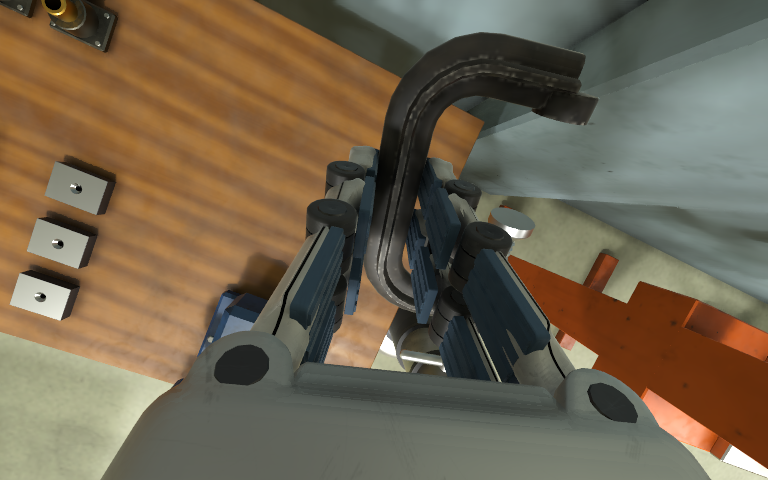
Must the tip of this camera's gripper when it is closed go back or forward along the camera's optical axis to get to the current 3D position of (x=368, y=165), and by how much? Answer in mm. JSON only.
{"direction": "back", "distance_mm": 19}

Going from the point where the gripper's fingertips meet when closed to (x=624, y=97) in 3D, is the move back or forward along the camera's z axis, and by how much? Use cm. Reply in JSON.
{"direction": "forward", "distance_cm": 24.6}

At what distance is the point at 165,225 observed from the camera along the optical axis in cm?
57.2

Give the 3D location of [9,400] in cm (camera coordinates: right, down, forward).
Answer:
(-165.4, 70.9, 142.4)

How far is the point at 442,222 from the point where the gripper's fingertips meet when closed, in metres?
0.042

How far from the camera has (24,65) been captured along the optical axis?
1.667ft

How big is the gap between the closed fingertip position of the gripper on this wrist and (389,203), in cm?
0.7

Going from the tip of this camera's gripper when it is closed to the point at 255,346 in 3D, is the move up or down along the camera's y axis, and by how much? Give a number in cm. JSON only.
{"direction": "down", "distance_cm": 2.8}

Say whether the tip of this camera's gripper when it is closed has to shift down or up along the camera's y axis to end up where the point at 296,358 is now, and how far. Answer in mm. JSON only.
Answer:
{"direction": "down", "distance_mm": 33}

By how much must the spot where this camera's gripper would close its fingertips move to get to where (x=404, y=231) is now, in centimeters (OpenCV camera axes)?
(0.6, 0.6, 1.6)

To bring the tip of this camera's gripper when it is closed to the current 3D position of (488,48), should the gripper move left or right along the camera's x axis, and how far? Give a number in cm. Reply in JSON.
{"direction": "right", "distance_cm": 3.4}

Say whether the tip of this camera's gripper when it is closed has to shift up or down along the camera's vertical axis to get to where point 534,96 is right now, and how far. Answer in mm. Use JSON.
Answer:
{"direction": "up", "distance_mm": 45}

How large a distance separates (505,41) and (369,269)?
120mm

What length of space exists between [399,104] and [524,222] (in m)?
0.083

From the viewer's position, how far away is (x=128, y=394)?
4.858 feet

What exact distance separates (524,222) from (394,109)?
8.3 cm

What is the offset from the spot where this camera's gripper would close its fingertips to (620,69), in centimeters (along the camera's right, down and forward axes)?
(27.5, -19.1, 23.3)

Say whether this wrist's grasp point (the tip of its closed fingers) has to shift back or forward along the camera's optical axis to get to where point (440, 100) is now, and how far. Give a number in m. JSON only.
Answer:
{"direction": "back", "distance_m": 0.020}

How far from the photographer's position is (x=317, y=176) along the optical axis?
23.15 inches

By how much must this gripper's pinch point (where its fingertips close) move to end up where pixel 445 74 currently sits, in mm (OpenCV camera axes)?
(18, -51, -29)
